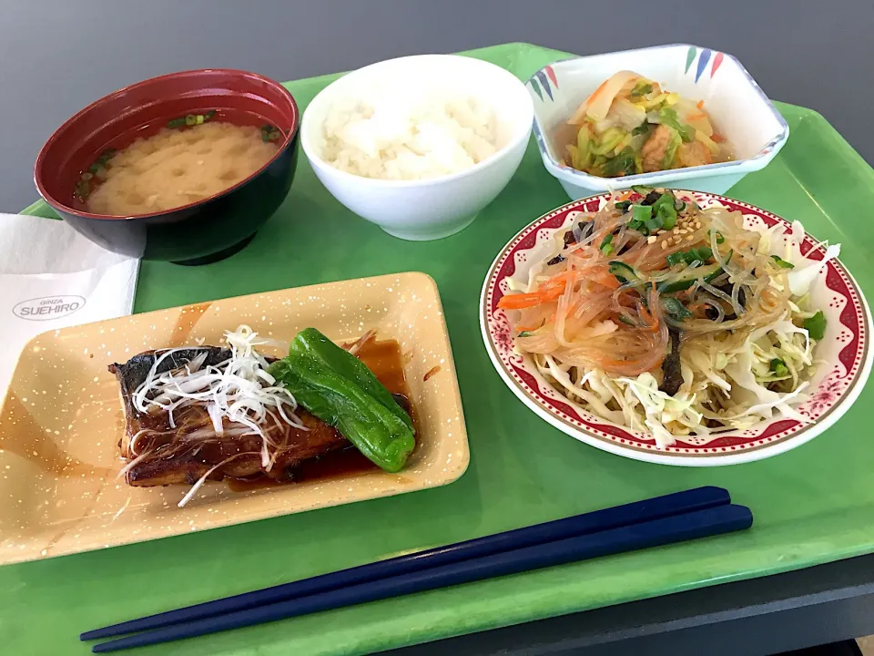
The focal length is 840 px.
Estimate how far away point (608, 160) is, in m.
0.383
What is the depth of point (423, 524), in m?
0.284
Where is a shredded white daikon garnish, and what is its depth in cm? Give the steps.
Location: (224, 391)
Endpoints: (146, 376), (297, 405)
Size in pixels = √((297 − 146)² + (405 − 376)²) = 154 px
Actual size ≈ 5.6 cm
Distance = focal length × actual size ÷ size in pixels = 840 × 5.6 ÷ 154 = 30.5 cm
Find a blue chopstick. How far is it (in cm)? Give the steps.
Location: (434, 558)
Endpoints: (79, 636), (726, 490)
Size in pixels = √((726 − 79)² + (636 − 490)²) = 663 px
Actual size ≈ 21.3 cm
Distance = focal length × actual size ÷ size in pixels = 840 × 21.3 ÷ 663 = 27.0 cm
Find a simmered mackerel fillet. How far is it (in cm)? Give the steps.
Location: (202, 435)
Endpoints: (126, 417), (346, 445)
Size in pixels = √((346 − 126)² + (445 − 417)²) = 222 px
Actual size ≈ 7.9 cm
Distance = focal length × actual size ÷ size in pixels = 840 × 7.9 ÷ 222 = 29.9 cm
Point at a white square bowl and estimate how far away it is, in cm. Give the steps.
Location: (682, 78)
Endpoints: (534, 106), (784, 120)
Size in pixels = √((784 − 534)² + (120 − 106)²) = 250 px
Actual size ≈ 11.8 cm
Distance = focal length × actual size ÷ size in pixels = 840 × 11.8 ÷ 250 = 39.6 cm
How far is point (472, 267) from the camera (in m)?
0.363
